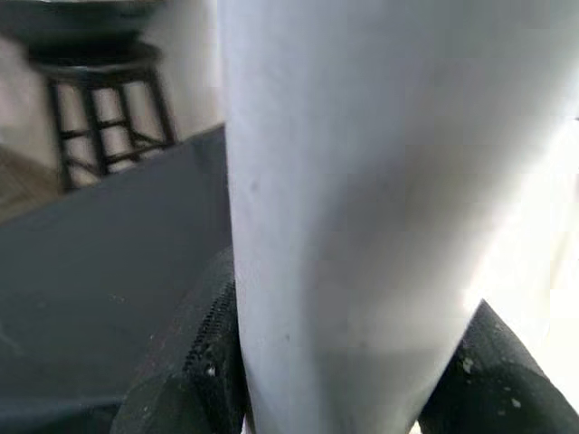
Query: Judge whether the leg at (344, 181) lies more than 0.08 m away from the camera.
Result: Nope.
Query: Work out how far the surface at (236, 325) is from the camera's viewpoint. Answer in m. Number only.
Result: 0.064
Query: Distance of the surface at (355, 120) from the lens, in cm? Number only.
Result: 4.6
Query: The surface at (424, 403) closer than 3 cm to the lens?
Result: Nope.
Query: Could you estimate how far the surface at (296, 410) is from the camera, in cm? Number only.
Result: 6.2
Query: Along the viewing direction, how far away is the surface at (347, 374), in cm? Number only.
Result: 5.6
